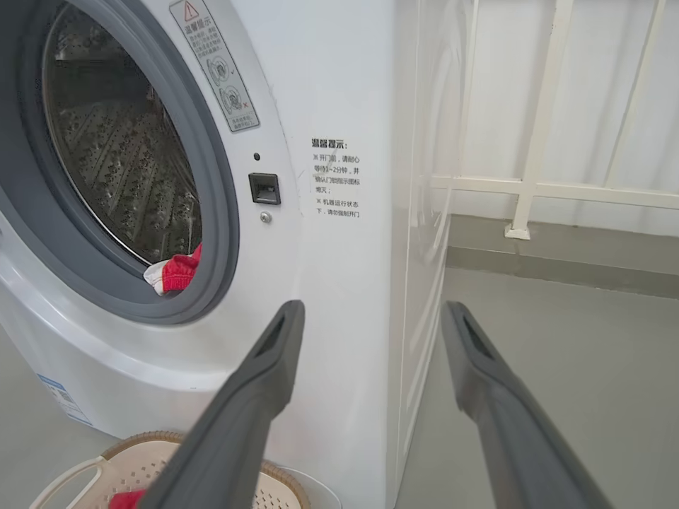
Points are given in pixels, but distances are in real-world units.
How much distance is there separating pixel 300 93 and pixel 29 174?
411mm

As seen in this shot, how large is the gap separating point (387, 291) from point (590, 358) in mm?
733

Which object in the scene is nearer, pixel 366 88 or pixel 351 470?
pixel 366 88

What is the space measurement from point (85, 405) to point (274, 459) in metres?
0.366

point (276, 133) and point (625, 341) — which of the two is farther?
point (625, 341)

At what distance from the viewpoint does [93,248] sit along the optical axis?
0.464 metres

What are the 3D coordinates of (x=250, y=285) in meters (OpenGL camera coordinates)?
(-0.079, -0.028, -0.311)

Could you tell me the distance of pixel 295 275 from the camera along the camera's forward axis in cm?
27.9

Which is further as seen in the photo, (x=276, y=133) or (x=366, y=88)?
(x=276, y=133)

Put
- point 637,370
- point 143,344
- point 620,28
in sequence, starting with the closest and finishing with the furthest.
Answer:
point 143,344
point 637,370
point 620,28

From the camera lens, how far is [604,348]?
72.9 centimetres

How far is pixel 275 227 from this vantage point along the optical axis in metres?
0.270

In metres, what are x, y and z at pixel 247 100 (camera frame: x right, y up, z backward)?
(-0.060, 0.099, -0.235)

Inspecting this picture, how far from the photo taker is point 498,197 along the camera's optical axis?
116.3 cm

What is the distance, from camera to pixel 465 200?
3.989ft

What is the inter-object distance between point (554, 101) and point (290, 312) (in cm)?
119.8

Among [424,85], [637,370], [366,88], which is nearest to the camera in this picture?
[366,88]

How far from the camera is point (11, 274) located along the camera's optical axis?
1.503ft

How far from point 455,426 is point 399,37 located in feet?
1.973

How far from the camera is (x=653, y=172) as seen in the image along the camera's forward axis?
94.8 cm

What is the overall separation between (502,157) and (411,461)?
0.958 metres

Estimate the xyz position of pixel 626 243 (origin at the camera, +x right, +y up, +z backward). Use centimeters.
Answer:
(90.6, 3.8, -102.3)

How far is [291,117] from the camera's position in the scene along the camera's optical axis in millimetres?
208
